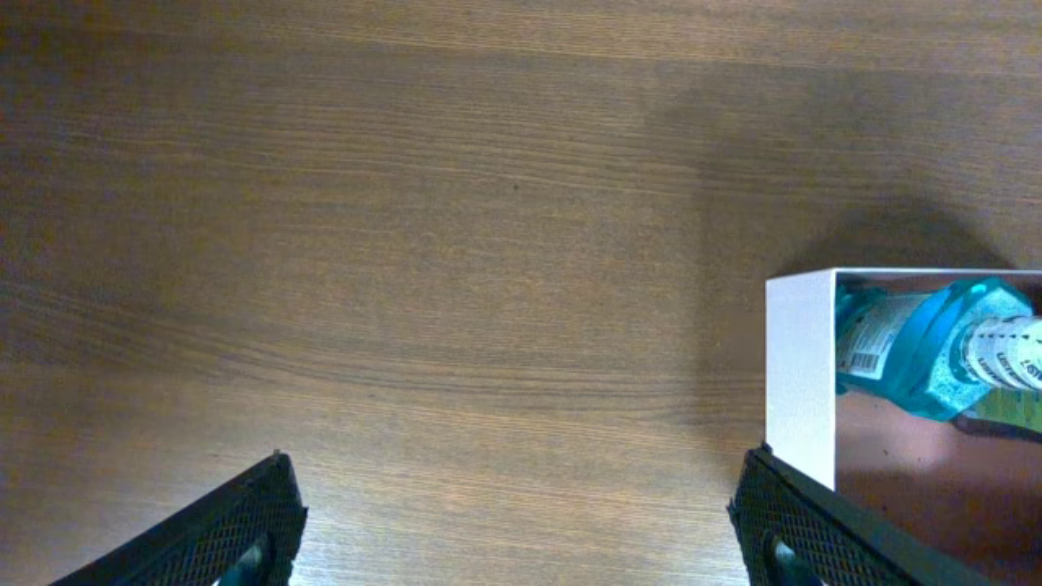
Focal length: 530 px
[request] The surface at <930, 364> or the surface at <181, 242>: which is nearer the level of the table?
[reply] surface at <181, 242>
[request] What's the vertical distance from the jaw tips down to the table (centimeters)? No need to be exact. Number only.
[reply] 30
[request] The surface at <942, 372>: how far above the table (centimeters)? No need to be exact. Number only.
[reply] 13
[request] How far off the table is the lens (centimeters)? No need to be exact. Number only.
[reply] 40
